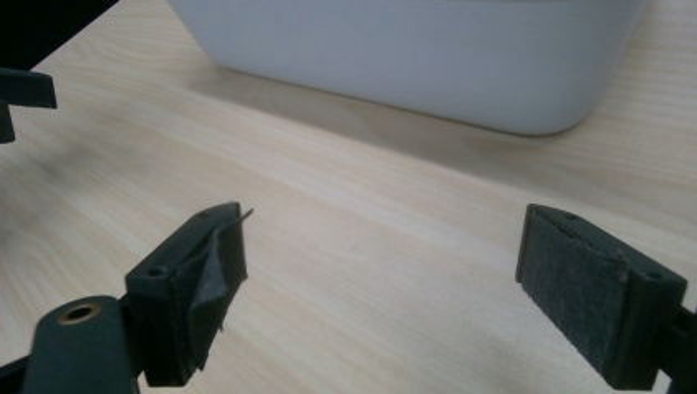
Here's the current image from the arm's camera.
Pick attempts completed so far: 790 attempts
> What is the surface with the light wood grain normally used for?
Putting things on or working at.
> What's the range from the camera to the box wall @ (411,48) (centimetres)? A rough figure will do.
It's roughly 18 cm from the lens.
> Checking: how far is the box wall @ (411,48) from point (527,320) (centimetres)? A rough figure will do.
It comes to 14 cm.
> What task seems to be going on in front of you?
The task isn't clear, but the open gripper is near a pale grey object on a wood-grain surface.
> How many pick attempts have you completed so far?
790 attempts.
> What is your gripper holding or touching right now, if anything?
Nothing, it's open and empty.
> How far is point (328,331) from me, looking through this camera (centimetres)? A rough figure will do.
The camera is 16 cm from point (328,331).
